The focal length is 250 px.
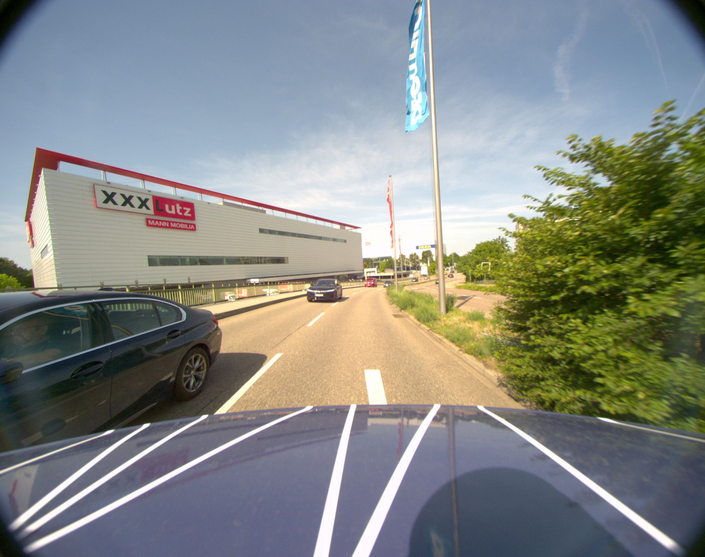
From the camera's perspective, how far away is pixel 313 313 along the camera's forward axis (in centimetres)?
1159

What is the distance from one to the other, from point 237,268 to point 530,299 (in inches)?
3151

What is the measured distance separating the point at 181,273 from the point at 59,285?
19.7 metres

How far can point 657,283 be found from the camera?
6.93 ft

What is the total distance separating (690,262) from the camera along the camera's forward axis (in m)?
1.84

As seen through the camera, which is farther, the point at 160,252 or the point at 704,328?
the point at 160,252

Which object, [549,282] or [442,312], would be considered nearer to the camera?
[549,282]

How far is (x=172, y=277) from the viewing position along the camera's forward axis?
58639mm

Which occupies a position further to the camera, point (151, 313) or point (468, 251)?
point (468, 251)

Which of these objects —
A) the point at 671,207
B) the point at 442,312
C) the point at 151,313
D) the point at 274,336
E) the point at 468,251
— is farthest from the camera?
the point at 468,251

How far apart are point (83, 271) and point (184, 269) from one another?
56.3 feet

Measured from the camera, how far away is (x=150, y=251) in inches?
2161

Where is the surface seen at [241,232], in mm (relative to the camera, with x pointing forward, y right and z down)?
(75239, -34076, -14661)

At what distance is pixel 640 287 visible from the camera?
1.83 meters

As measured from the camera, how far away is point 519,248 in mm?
2689

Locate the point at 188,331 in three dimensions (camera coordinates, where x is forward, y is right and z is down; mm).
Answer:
(3340, -2233, 674)

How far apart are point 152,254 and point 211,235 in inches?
581

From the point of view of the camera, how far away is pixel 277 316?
10.7 metres

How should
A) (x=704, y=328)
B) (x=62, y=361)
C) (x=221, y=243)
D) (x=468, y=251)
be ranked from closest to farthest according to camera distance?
(x=704, y=328) → (x=62, y=361) → (x=221, y=243) → (x=468, y=251)

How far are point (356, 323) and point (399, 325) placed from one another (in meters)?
1.54

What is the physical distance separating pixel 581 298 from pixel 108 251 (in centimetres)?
6908

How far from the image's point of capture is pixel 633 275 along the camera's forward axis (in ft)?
6.47

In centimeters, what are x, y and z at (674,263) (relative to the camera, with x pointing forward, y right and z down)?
(198, 256, -15)
